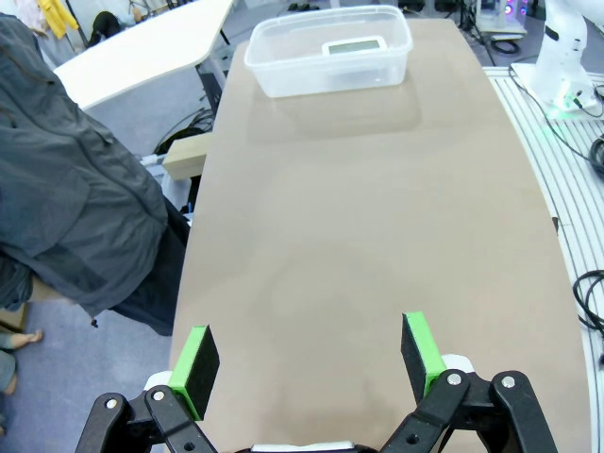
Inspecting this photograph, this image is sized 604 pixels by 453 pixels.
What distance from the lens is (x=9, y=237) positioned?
40.2 cm

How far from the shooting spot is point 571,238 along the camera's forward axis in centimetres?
54.3

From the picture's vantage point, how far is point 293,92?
672mm

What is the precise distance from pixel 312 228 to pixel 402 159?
0.194 meters

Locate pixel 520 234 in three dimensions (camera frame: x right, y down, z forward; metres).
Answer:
(0.324, 0.004, 0.444)

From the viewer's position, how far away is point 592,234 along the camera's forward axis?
53.3cm

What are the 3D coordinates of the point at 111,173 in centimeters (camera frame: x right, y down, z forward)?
(-35.8, -10.9, 56.4)

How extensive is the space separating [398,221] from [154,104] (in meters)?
2.649

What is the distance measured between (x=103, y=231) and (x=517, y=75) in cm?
108.8

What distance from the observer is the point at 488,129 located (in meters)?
0.547

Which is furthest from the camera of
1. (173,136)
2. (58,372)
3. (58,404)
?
(173,136)

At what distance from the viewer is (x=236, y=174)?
0.610m

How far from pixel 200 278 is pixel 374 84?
49.3 centimetres

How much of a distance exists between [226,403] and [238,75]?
712 millimetres

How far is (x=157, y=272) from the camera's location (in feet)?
2.242

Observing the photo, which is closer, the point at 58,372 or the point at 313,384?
the point at 313,384

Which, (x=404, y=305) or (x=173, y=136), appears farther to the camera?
(x=173, y=136)

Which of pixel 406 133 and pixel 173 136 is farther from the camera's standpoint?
pixel 173 136

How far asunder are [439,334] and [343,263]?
166 mm

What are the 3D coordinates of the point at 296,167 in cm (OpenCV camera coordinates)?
(-1.3, -11.1, 58.7)

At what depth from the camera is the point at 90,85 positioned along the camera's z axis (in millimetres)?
1016

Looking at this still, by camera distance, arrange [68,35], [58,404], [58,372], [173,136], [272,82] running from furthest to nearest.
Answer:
[68,35] > [173,136] > [58,372] > [58,404] > [272,82]

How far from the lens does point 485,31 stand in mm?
2029
